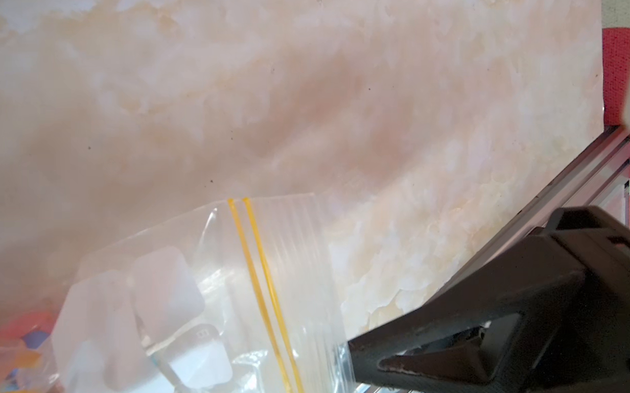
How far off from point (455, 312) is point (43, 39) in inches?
7.07

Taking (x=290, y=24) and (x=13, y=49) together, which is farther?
(x=290, y=24)

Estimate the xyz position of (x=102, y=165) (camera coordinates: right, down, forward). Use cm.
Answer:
(-9.6, -1.3, 14.5)

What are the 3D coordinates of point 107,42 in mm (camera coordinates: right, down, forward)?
(-90, -62, 143)

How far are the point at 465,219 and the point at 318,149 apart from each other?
6.52 inches

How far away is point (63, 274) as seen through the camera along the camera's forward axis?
0.456 ft

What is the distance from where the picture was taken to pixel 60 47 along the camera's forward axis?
0.438 ft

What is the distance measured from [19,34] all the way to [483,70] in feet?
0.994

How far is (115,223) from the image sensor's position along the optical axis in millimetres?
150

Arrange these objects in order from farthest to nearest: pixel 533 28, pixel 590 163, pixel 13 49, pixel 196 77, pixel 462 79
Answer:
pixel 590 163
pixel 533 28
pixel 462 79
pixel 196 77
pixel 13 49

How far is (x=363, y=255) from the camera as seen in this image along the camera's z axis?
0.245 metres

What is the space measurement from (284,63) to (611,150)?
458mm

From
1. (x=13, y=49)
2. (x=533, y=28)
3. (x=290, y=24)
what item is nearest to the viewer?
(x=13, y=49)

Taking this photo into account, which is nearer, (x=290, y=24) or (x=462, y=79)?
(x=290, y=24)

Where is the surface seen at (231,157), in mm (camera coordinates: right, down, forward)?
(-46, -19, 181)

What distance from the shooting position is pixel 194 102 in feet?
0.549

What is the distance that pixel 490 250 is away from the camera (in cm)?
33.2

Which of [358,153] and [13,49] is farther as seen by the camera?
[358,153]

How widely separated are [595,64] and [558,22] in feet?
0.296

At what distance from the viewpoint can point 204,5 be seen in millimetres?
166

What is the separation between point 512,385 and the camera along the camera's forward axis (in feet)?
0.405

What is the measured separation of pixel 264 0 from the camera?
0.184 m

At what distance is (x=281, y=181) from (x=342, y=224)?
54 millimetres
